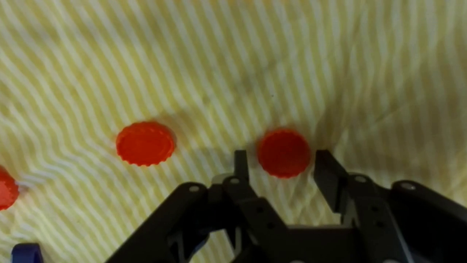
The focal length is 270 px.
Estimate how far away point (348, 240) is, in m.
0.090
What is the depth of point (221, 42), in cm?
13.3
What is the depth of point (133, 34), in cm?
13.1
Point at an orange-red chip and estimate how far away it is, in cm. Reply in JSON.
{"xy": [145, 140], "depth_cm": 14.7}
